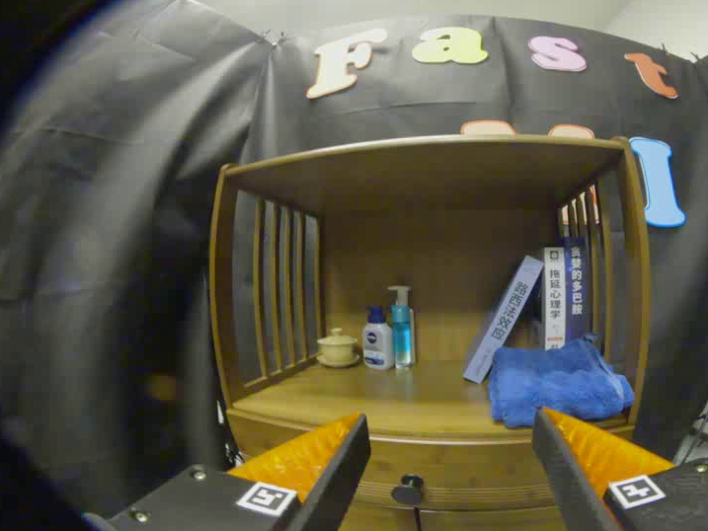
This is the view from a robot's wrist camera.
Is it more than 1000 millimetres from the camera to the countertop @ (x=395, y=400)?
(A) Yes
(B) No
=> B
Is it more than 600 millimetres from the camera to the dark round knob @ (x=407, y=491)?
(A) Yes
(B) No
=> B
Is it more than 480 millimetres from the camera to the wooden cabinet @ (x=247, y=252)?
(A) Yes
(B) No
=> A
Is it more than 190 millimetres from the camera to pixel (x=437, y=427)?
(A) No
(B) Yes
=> B
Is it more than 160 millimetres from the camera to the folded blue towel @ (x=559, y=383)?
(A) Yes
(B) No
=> A
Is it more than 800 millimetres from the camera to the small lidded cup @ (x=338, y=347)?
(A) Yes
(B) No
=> B
